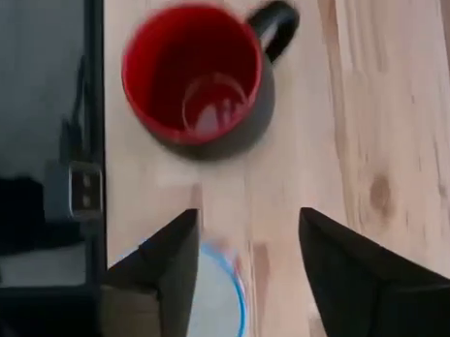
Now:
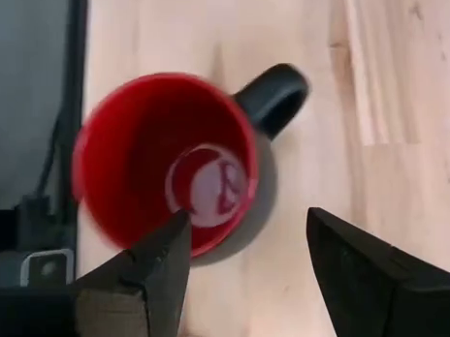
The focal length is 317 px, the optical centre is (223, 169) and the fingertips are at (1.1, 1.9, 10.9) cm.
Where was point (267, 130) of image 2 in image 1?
[268, 55]
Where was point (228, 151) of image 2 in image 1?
[233, 79]
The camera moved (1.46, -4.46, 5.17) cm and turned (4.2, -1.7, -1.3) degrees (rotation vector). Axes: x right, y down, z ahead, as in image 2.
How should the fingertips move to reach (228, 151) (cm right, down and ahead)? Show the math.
Same point in image 1: (233, 79)
Lens distortion: small
Corrected for the turn = (233, 79) rotated by (-4.2, 1.7, 1.3) degrees = (244, 104)
Disparity in y = 104 − 151 = -47 px
Pixels from centre = 104 − 169 = -65 px
Depth = (focal length × move down − pixels from centre × move ahead) ÷ disparity = (317 × (-4.46) − (-65) × 5.17) ÷ (-47) = (-1413.82 − (-336.05)) ÷ (-47) = -1077.77 ÷ (-47) = 22.9 cm
Right of the camera = (x − centre x) × depth ÷ focal length = (228 − 223) × 22.9 ÷ 317 = 0.4 cm
Down from the camera = (y − centre y) × depth ÷ focal length = (151 − 169) × 22.9 ÷ 317 = -1.3 cm
Offset = (right, down, depth) − fingertips = (0.4, -1.3, 22.9) − (1.1, 1.9, 10.9) = (-0.7, -3.2, 12.0) cm
Would closing now pinch that exact spot? no
